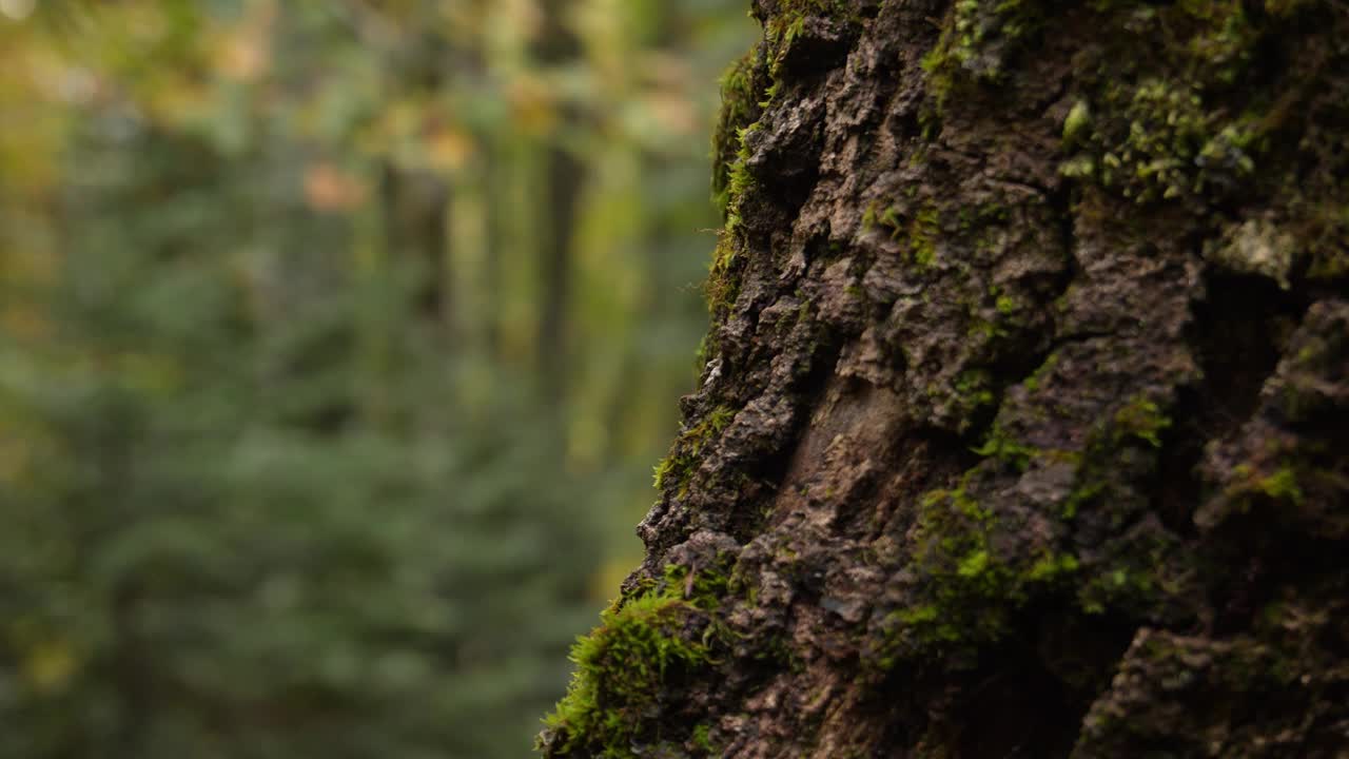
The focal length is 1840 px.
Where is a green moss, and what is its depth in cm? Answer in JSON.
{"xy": [625, 673], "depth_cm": 59.9}
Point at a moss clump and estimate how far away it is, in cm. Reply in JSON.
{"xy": [1165, 142], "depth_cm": 53.3}
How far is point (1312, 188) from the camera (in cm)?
51.4
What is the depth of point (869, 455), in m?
0.585
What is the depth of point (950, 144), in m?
0.571
